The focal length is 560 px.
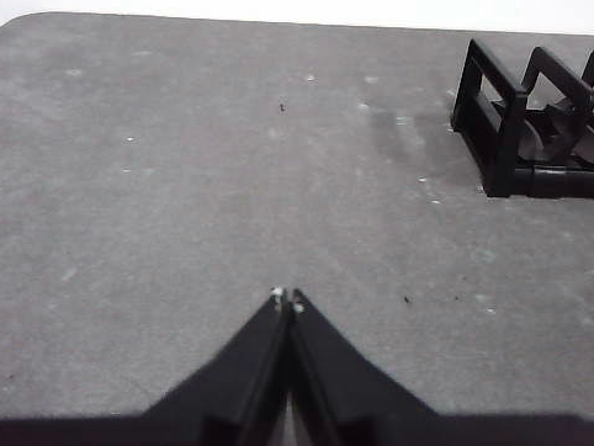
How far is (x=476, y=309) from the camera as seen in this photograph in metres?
0.306

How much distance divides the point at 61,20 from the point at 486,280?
23.90 inches

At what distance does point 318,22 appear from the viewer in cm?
72.9

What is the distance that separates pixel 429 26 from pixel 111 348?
24.50 inches

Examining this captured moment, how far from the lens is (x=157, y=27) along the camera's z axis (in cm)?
67.5

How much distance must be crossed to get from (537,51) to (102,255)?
0.363 m

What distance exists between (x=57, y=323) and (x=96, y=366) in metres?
0.037

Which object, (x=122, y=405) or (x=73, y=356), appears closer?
(x=122, y=405)

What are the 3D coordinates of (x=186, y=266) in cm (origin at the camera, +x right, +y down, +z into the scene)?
(-6.3, 2.5, 32.1)

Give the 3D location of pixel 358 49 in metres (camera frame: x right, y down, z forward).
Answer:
(0.071, -0.202, 0.643)

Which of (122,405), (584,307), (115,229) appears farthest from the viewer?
(115,229)

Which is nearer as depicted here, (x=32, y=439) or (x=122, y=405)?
(x=32, y=439)

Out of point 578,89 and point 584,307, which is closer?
point 584,307

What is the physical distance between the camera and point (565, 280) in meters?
0.330

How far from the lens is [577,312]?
30.8 cm

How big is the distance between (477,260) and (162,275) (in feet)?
0.609

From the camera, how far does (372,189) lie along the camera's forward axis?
0.398 meters

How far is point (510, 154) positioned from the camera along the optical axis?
38.4 cm

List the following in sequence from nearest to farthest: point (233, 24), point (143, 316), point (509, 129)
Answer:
point (143, 316), point (509, 129), point (233, 24)

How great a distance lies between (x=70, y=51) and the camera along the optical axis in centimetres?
59.7

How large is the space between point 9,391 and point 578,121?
37.4cm

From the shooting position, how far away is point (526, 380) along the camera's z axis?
270 mm

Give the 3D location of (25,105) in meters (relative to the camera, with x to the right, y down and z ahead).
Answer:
(-0.235, -0.102, 0.479)
